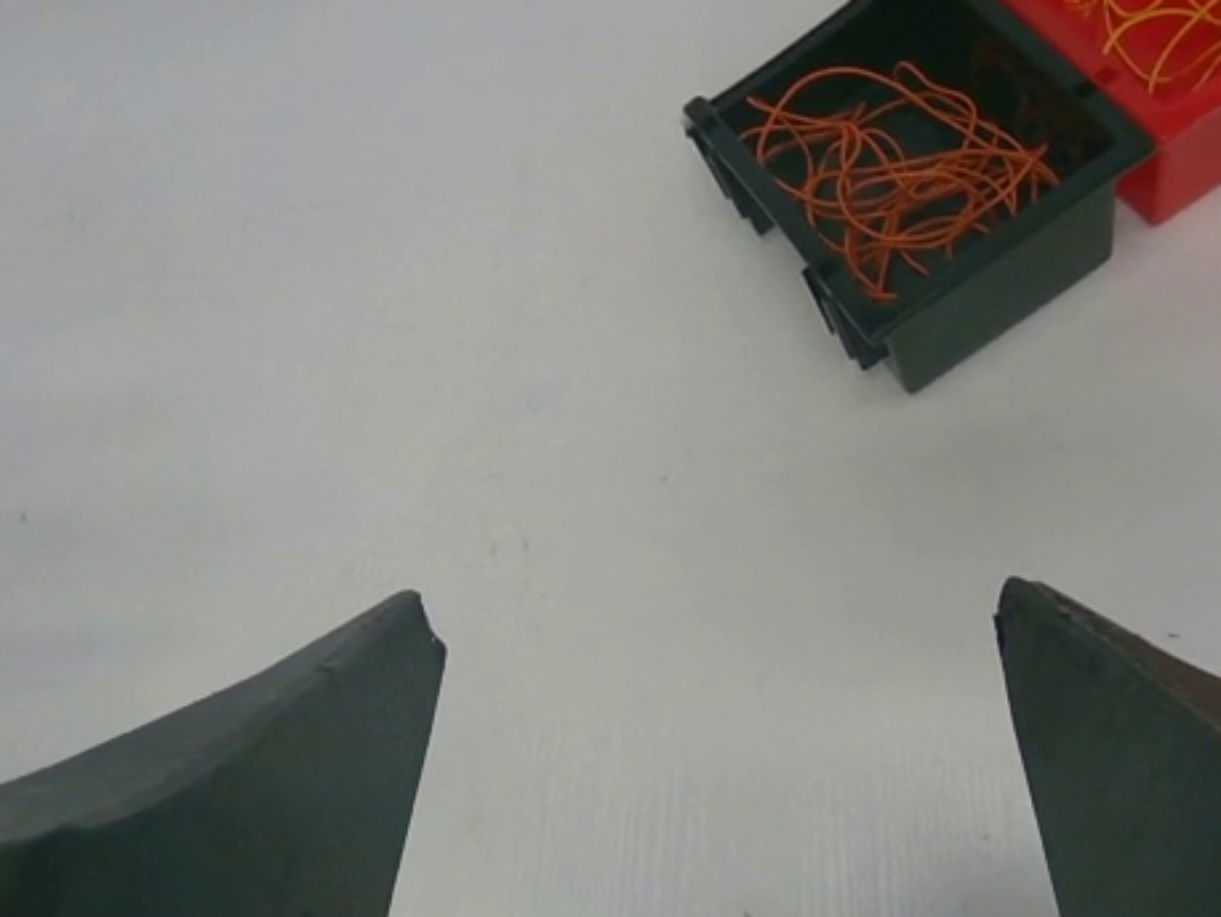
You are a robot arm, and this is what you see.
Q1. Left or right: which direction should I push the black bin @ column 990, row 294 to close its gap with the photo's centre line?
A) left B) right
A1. A)

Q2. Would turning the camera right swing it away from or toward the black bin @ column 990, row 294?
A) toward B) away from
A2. A)

